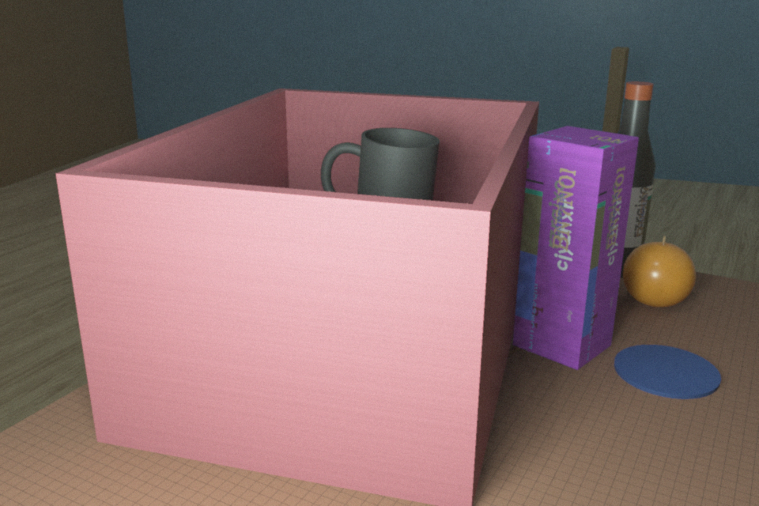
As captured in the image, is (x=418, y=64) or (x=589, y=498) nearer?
(x=589, y=498)

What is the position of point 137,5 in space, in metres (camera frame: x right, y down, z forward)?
(-1.511, -1.551, 4.667)

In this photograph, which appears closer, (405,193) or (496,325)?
(496,325)

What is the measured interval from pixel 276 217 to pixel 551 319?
33.5cm

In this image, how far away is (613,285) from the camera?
0.72m

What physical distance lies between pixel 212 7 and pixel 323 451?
14.524 feet

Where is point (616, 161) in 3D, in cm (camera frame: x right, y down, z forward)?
(20.7, -8.0, 65.2)

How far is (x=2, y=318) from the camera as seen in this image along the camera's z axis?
2.46 meters

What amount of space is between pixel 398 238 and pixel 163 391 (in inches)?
8.96

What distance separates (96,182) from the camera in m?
0.51

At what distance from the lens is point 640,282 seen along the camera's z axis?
812 mm

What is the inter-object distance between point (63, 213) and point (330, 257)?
0.650ft

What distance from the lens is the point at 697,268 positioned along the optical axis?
2.91m

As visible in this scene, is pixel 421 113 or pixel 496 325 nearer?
pixel 496 325

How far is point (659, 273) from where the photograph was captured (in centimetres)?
80.0

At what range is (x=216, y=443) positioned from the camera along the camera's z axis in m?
0.56

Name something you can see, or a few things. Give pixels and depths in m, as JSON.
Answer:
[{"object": "box", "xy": [572, 242], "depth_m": 0.671}]

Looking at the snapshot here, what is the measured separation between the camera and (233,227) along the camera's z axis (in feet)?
1.62
